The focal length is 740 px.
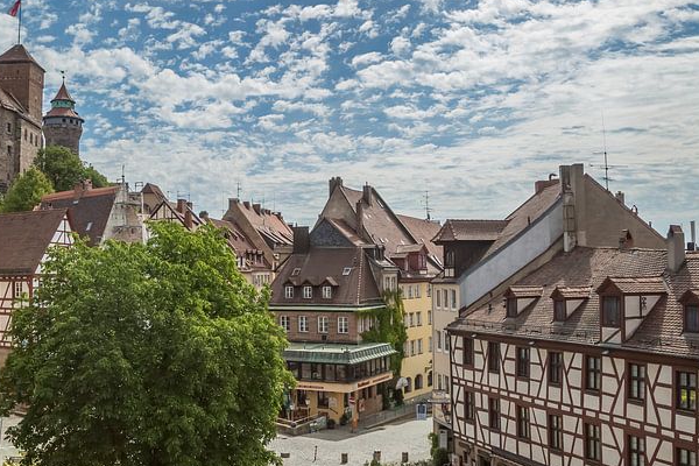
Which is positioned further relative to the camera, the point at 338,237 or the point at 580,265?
the point at 338,237

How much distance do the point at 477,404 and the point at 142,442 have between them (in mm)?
15661

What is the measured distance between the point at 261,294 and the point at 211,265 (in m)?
2.32

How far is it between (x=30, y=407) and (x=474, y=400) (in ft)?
58.7

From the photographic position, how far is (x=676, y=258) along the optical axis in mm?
25148

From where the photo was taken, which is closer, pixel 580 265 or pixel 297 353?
pixel 580 265

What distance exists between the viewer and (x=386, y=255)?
55.4 metres

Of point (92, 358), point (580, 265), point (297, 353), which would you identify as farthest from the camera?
point (297, 353)

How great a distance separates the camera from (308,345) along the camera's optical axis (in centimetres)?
5002

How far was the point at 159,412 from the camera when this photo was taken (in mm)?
18893

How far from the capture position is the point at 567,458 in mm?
25587

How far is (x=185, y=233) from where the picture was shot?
75.7 ft

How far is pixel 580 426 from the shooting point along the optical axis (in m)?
25.0

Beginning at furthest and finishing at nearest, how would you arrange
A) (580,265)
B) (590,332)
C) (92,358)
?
(580,265) > (590,332) > (92,358)

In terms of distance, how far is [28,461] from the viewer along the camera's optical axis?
20.0 metres

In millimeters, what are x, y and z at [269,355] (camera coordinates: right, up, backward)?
(-2343, -3627, -22101)

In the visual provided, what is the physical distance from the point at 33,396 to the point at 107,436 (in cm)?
212

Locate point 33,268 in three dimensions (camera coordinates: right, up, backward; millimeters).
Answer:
(-19124, -2154, -46081)

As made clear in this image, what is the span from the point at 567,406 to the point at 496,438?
493 cm

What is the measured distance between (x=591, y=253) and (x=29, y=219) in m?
36.4

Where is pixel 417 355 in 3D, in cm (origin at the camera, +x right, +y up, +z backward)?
(497, -894, -5393)

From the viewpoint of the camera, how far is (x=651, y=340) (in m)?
22.3
